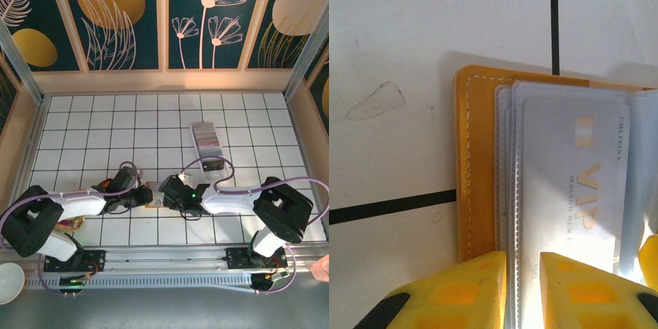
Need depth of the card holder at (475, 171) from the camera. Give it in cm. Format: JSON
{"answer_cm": 9}
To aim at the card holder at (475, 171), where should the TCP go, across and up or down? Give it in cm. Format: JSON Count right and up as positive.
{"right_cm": -2, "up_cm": 3}
